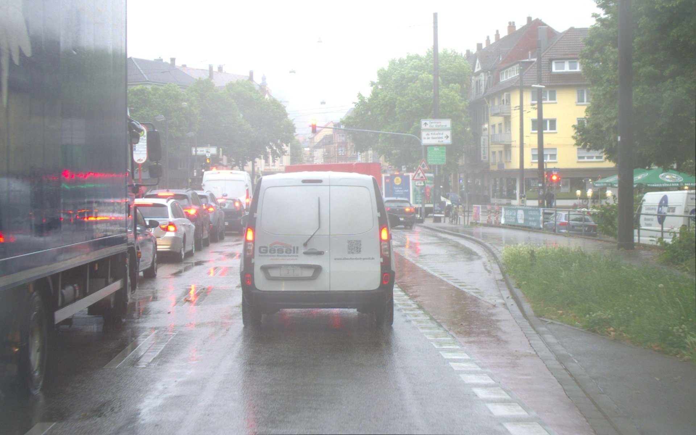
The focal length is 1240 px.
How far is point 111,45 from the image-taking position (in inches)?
268

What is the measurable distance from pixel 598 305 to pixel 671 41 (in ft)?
115

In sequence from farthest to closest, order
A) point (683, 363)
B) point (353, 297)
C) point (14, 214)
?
point (353, 297) → point (683, 363) → point (14, 214)

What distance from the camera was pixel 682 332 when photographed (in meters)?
11.8

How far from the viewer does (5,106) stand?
7.02m

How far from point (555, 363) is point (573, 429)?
3312mm

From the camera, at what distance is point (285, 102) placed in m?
13.5

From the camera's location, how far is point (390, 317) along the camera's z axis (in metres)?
13.8

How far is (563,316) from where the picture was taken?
1523 cm

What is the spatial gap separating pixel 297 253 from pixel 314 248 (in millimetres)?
187

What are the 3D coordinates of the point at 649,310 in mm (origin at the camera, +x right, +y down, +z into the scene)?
(3258, 1030, 13301)

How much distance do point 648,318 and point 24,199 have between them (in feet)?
26.5

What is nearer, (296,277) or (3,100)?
(3,100)

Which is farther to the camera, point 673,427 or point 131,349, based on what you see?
point 673,427

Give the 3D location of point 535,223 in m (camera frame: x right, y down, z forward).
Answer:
(7.33, 0.39, 47.90)

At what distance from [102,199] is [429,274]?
57.6 metres

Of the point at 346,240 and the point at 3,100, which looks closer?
the point at 3,100

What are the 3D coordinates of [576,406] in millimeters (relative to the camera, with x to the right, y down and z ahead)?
(1663, 1385, 8959)

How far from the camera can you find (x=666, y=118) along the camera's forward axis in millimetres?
45655

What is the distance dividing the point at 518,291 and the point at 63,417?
13.8 m

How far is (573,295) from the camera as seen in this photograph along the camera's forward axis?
641 inches

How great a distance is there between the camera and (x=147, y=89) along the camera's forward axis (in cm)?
676

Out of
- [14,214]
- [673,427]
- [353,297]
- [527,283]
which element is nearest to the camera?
[14,214]
